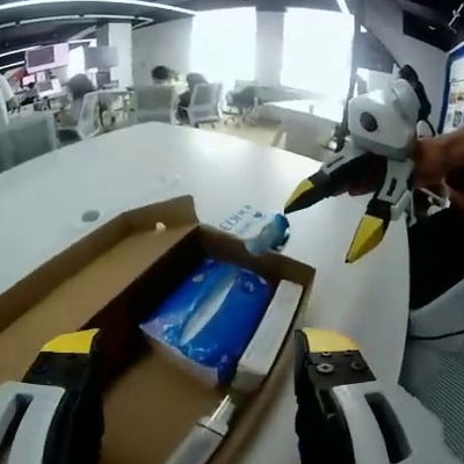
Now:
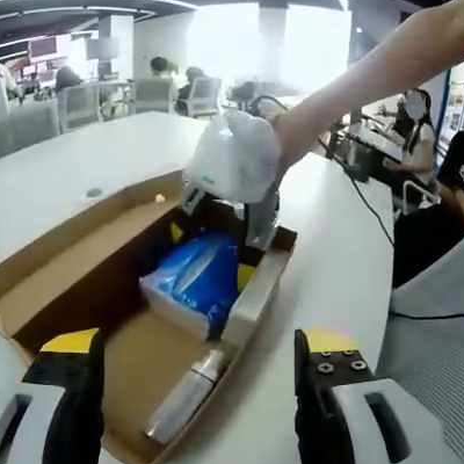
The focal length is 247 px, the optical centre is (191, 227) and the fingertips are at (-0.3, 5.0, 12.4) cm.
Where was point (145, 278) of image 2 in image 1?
[146, 326]
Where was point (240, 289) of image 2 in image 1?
[252, 333]
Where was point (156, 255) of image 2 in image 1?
[158, 298]
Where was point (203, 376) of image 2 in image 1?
[211, 430]
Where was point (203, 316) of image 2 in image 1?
[212, 368]
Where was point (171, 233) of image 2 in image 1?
[174, 271]
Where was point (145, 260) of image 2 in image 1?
[146, 303]
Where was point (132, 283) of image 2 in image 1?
[132, 330]
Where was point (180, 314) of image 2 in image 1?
[186, 364]
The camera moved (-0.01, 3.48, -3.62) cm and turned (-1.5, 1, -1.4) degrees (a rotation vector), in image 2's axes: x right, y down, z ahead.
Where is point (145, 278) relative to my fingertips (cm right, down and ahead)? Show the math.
Same point in image 1: (146, 326)
Lens distortion: too large to triangulate
Depth by eye: about 26.9 cm
Right of the camera: about -5.2 cm
Down from the camera: about 5.7 cm
Offset = (right, down, depth) - fingertips = (-5.2, 5.7, 26.9) - (-0.3, 5.0, 12.4) = (-4.9, 0.7, 14.5) cm
Would closing now pinch that exact spot? no
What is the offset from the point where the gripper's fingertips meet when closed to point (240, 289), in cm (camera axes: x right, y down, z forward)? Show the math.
Same point in image 1: (252, 333)
Lens distortion: too large to triangulate
Depth by eye: about 27.7 cm
Right of the camera: about 5.7 cm
Down from the camera: about 7.2 cm
Offset = (right, down, depth) - fingertips = (5.7, 7.2, 27.7) - (-0.3, 5.0, 12.4) = (6.0, 2.2, 15.3) cm
Would closing now pinch that exact spot? no
